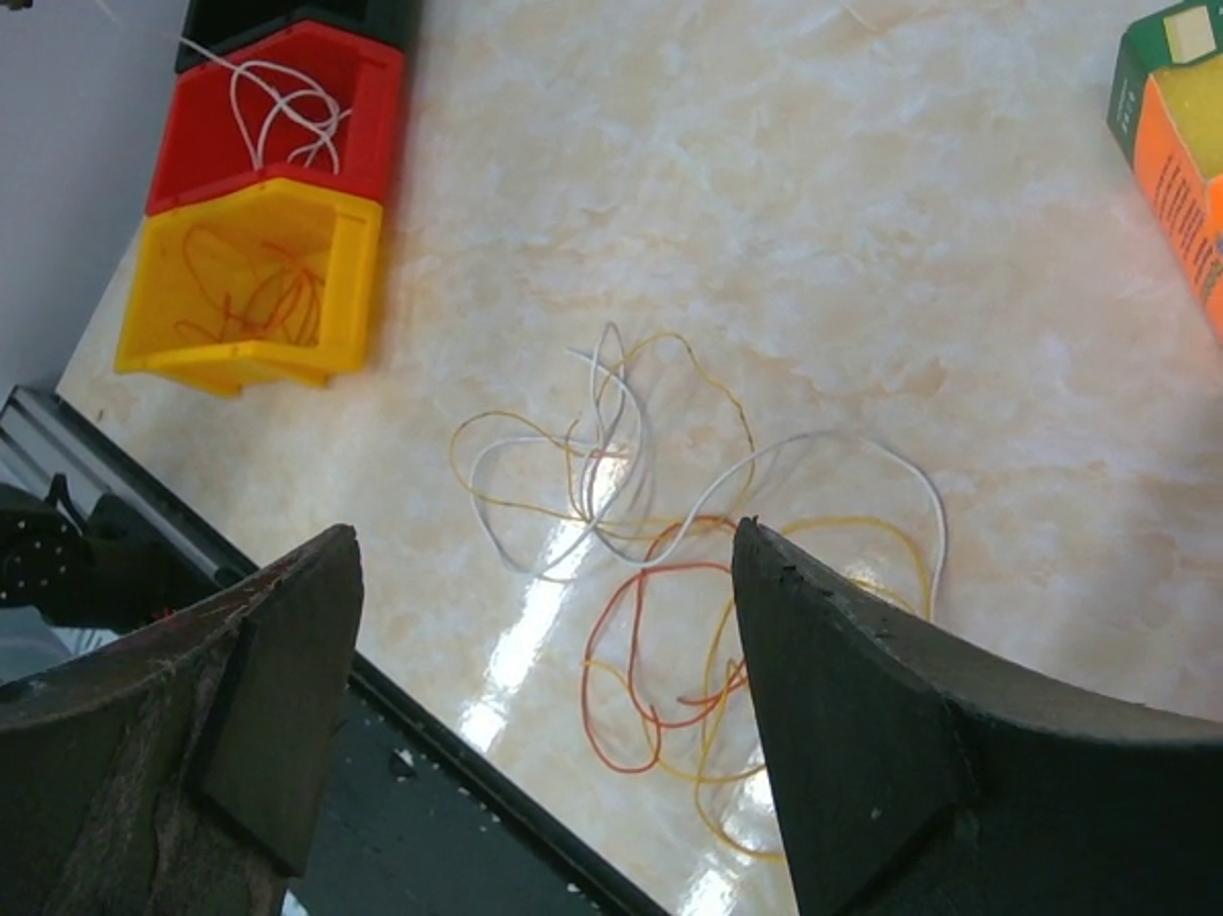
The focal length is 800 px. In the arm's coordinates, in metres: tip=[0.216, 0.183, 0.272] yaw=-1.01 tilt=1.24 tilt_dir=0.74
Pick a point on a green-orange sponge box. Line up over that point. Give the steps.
Green-orange sponge box: at (1166, 103)
Where the gripper would land: (815, 638)
Error right in the picture: about 0.160 m
Error up in the picture: about 0.182 m
Picture right, in the arm's axes = (cos(yaw), sin(yaw)) = (cos(-1.01), sin(-1.01)) = (0.532, -0.847)
Picture up, in the arm's axes = (-sin(yaw), cos(yaw)) = (0.847, 0.532)
Move = error right * picture right + error up * picture up = 0.160 * (0.532, -0.847) + 0.182 * (0.847, 0.532) = (0.239, -0.039) m
Goal = tip + move = (0.216, 0.183) + (0.239, -0.039) = (0.455, 0.144) m
Length of the move = sqrt(0.239^2 + (-0.039)^2) = 0.242 m
Lined up before moving (within 0.02 m)? 0.242 >= 0.02, so no
